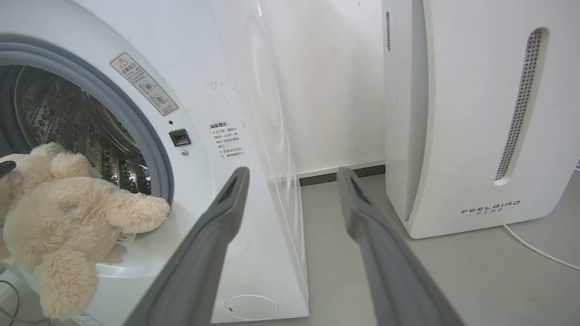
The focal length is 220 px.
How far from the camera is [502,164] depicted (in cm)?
47.1

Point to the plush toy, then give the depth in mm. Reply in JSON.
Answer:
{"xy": [63, 218], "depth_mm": 265}

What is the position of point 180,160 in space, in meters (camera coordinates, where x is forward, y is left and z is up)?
(0.314, 0.155, 0.002)

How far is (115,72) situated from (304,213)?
69.2cm

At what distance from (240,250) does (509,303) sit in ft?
1.888

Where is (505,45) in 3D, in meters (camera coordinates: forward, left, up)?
(0.353, -0.361, 0.195)

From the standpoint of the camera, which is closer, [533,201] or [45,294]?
[45,294]

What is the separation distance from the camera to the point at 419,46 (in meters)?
0.396

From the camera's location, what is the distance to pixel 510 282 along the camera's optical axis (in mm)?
478

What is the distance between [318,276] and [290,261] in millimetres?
257

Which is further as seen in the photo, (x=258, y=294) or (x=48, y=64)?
(x=258, y=294)

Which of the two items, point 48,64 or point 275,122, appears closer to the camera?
point 48,64

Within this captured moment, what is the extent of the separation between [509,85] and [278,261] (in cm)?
52.0

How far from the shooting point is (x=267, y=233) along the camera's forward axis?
35.8 centimetres

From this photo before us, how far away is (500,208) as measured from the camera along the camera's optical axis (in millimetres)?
545

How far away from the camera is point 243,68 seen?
0.289m

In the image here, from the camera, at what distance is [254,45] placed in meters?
0.410

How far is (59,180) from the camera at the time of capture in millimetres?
288

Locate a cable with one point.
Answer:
(539, 248)

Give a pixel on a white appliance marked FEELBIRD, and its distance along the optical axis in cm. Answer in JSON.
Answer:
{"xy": [480, 112], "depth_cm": 41.1}
